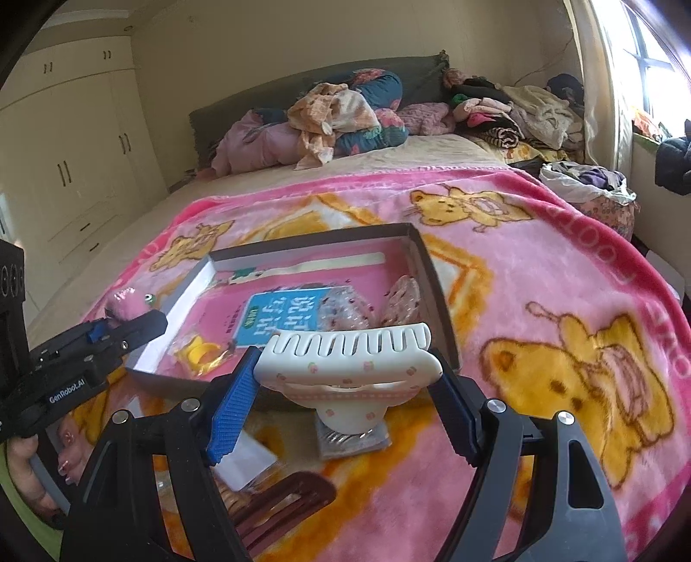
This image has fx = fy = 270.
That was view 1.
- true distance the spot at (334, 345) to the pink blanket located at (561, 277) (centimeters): 29.3
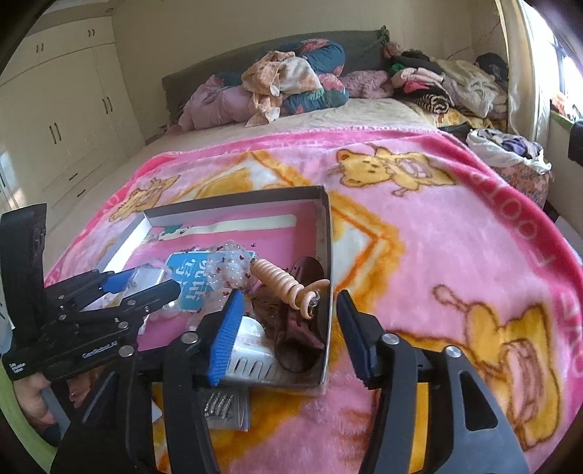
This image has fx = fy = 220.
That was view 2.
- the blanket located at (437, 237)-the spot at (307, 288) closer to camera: spot at (307, 288)
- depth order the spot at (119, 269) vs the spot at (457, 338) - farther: spot at (119, 269)
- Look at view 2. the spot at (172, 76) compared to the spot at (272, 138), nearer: spot at (272, 138)
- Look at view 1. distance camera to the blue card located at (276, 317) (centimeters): 27.2
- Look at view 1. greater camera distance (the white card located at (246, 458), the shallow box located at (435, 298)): shallow box
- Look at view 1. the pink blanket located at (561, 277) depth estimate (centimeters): 23.4
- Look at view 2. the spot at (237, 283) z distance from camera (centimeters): 17.4
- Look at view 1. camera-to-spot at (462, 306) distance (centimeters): 23.7
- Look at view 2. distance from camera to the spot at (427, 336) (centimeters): 13.7
